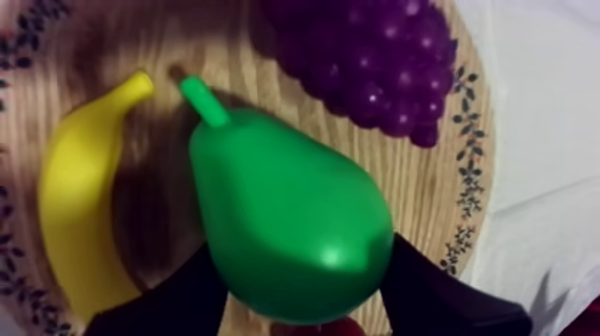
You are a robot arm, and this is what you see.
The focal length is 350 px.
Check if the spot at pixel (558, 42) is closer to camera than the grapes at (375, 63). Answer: No.
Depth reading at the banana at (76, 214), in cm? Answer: About 12.0 centimetres.
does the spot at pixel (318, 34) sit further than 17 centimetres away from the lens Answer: No.
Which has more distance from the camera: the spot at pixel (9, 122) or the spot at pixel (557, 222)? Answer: The spot at pixel (557, 222).
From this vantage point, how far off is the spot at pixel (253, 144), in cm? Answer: About 11.9 centimetres.
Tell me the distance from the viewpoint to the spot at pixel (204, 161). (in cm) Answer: About 12.2 centimetres.
